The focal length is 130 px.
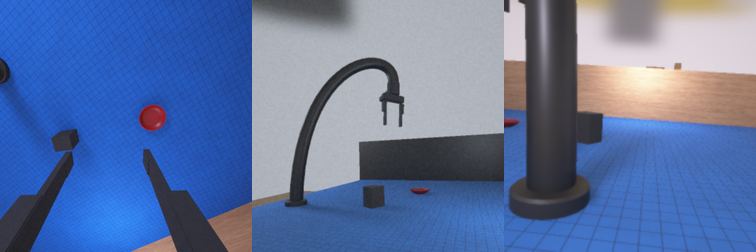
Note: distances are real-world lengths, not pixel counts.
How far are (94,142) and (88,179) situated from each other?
18.6 cm

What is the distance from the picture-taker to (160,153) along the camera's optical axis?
54.1 cm

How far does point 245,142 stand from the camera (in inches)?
21.31

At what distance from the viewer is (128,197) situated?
23.65 inches

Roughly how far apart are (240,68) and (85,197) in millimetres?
779

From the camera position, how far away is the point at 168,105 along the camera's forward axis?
48.6 centimetres

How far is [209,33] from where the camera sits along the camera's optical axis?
426 millimetres

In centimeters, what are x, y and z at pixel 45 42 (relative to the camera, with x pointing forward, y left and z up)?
(40.7, 26.4, 27.4)

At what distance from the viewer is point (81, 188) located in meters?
0.579

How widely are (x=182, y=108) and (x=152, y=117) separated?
0.110m

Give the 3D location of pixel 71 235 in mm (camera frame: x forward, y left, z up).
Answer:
(665, 289, -583)

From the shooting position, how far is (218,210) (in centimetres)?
63.7

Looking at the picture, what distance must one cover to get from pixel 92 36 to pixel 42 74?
0.709 ft

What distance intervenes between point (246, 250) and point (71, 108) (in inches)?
32.60

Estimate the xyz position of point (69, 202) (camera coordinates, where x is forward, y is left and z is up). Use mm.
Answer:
(600, 271, -366)

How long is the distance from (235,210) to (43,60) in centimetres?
99.9

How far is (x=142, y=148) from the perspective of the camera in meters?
0.532

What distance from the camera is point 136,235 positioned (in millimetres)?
674
